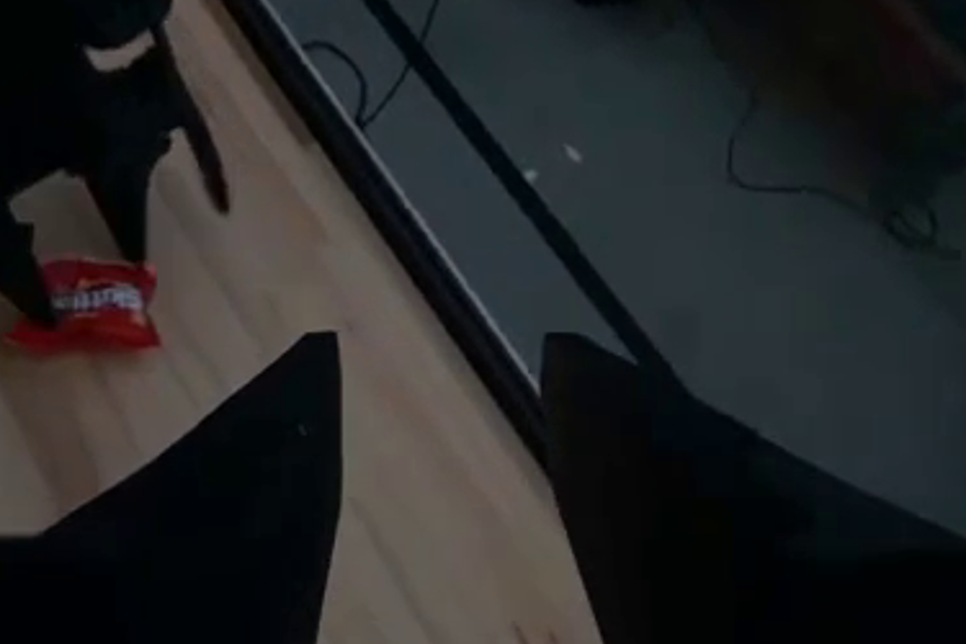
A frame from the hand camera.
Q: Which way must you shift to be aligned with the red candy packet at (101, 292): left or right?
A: Left.
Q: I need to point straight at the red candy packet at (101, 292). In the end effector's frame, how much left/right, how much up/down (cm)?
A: The alignment correction needed for the red candy packet at (101, 292) in the gripper's own frame is 16.8 cm to the left and 15.3 cm down.
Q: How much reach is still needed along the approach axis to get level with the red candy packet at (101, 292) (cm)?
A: The red candy packet at (101, 292) is 34.5 cm ahead.
